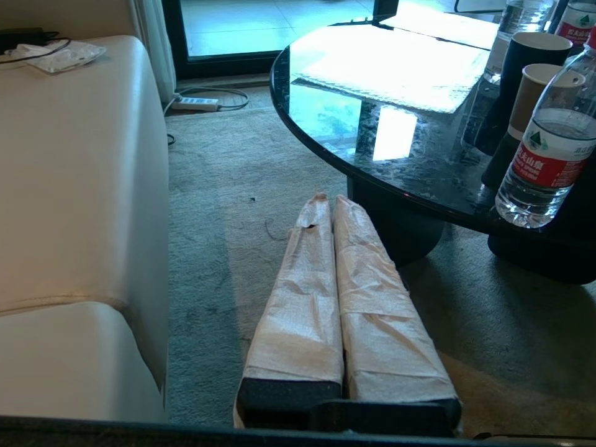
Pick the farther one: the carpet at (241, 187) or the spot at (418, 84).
The carpet at (241, 187), by depth.
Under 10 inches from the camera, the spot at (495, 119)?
No.
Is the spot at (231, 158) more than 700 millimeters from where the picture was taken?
Yes.
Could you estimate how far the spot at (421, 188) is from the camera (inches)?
It's about 21 inches away.
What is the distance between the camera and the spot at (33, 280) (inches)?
Looks like 17 inches.
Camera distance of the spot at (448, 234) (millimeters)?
Around 1122 millimeters.
